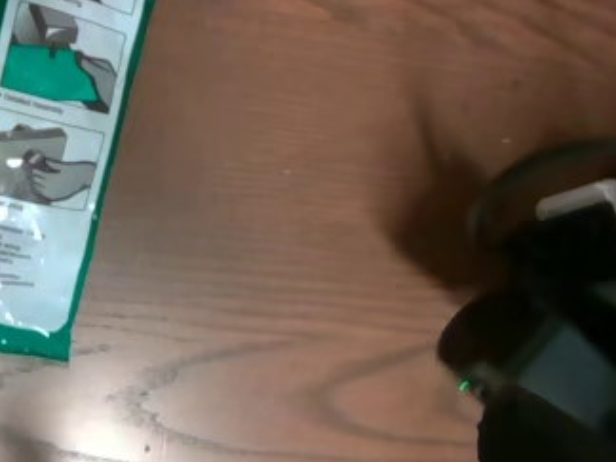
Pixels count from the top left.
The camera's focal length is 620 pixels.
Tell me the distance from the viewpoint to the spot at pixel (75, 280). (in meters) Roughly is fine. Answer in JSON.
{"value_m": 0.29}
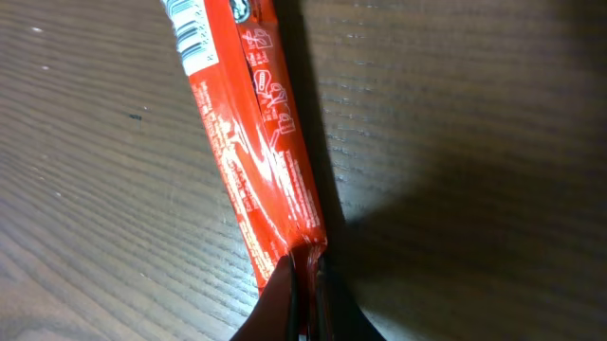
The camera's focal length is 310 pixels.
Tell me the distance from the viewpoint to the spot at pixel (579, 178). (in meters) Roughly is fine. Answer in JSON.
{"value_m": 0.07}
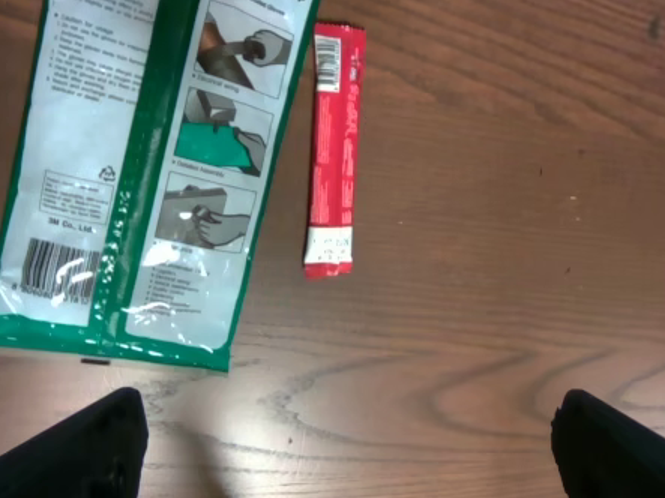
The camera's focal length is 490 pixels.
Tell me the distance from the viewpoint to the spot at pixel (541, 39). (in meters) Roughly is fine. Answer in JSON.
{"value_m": 0.33}
